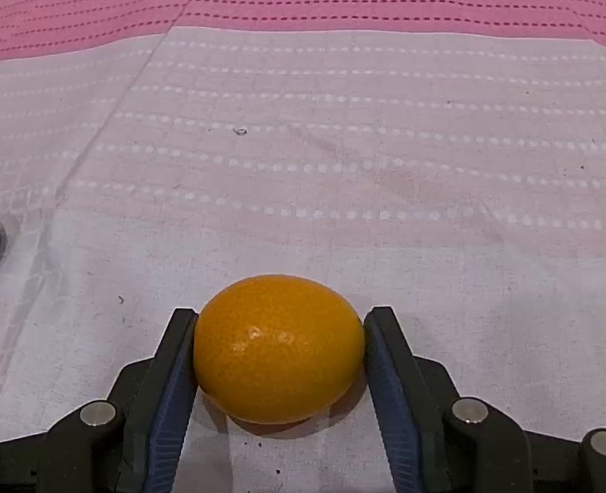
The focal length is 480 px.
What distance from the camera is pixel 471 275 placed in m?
0.139

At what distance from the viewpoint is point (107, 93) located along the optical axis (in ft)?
0.695

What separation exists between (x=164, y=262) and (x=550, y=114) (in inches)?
6.40

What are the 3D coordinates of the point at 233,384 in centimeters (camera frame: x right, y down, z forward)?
(-1.5, 3.0, 10.0)

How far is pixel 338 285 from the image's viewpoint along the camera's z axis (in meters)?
0.141

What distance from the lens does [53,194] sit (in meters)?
0.175

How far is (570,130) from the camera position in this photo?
17.0 centimetres

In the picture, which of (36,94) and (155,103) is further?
(36,94)

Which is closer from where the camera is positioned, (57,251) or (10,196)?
(57,251)

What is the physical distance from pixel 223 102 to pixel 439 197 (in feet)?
0.327

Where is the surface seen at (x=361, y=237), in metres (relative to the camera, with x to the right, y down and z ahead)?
(0.019, -0.003, 0.150)

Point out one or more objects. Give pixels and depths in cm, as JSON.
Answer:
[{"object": "large orange", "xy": [276, 348], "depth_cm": 10.0}]

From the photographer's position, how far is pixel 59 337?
136 millimetres

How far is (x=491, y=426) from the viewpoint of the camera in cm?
7.5

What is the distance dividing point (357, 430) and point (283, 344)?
36 millimetres

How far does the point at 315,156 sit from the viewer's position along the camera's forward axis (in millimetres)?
172

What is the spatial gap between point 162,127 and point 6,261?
0.084 metres

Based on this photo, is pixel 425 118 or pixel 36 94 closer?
pixel 425 118
